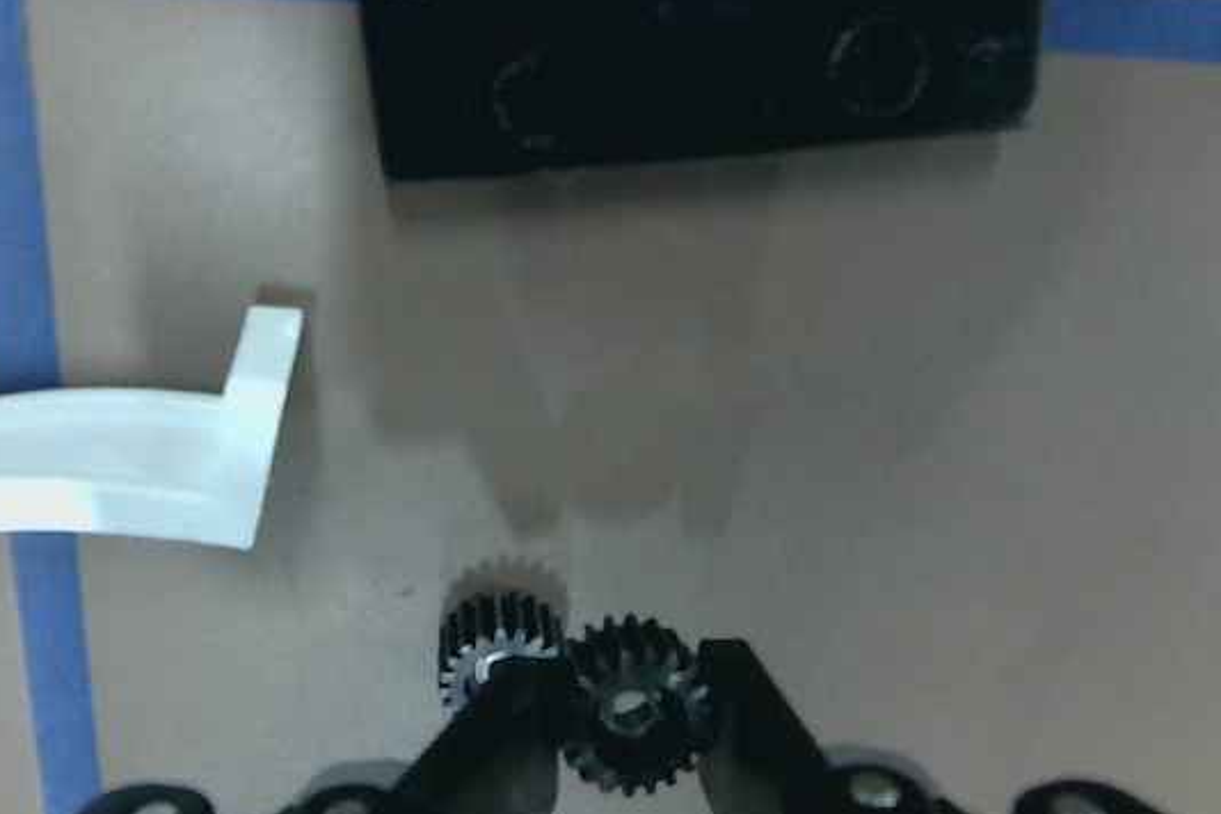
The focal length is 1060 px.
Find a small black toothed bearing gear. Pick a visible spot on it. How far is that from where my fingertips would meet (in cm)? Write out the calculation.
Where the fingertips would meet: pixel (618, 702), depth ≈ 16.0 cm
Small black toothed bearing gear: pixel (639, 730), depth ≈ 13.2 cm
Ahead = object depth − fingertip depth = 13.2 − 16.0 = -2.8 cm
Right of the fingertips ≈ 0.0 cm
Down from the fingertips ≈ -0.7 cm
Total distance = √(ahead² + right² + down²) = √((-2.8)² + 0.0² + (-0.7)²) = 2.9 cm
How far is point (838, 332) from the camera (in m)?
0.164
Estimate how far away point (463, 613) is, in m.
0.173
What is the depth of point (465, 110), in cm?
13.6
